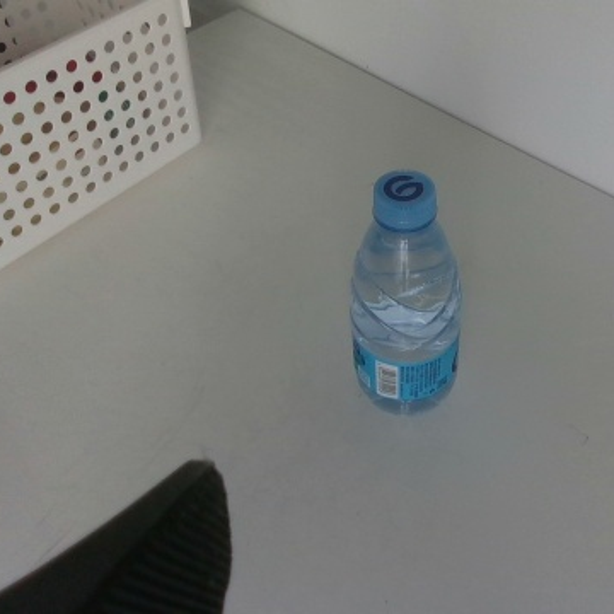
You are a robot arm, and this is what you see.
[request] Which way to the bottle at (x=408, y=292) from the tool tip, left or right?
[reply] Left.
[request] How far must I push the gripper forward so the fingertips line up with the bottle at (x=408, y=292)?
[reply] About 28.1 centimeters.
